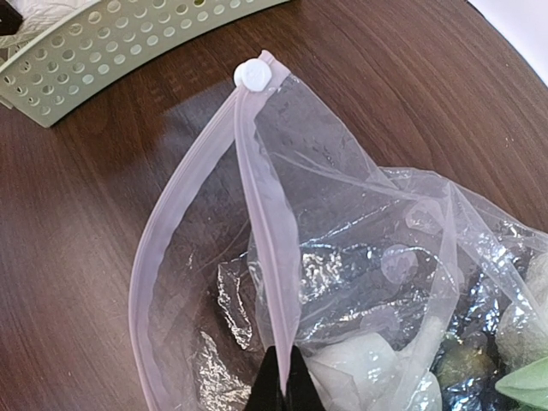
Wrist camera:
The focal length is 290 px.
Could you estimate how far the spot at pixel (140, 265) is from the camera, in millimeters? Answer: It's roughly 165 millimeters from the lens.
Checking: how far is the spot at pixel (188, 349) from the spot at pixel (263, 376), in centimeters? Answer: Roughly 10.4 centimeters.
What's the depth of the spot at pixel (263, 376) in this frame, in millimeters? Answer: Somewhere near 71 millimeters.
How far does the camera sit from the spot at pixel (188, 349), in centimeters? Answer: Close to 15.4 centimeters.
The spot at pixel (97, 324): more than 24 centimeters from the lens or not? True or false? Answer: false
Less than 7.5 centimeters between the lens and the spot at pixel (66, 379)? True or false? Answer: false
